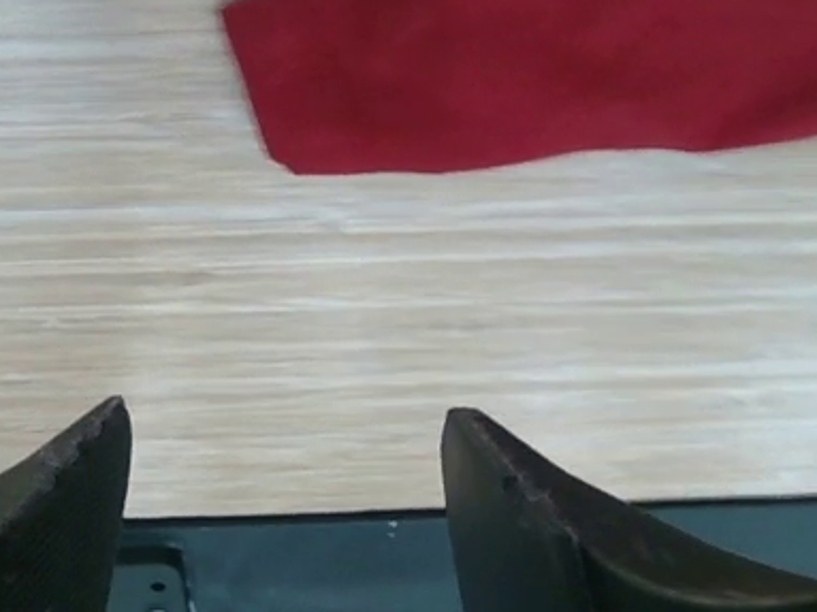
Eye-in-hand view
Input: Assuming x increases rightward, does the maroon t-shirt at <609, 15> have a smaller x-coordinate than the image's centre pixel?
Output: No
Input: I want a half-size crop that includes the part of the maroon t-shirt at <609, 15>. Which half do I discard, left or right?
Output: Left
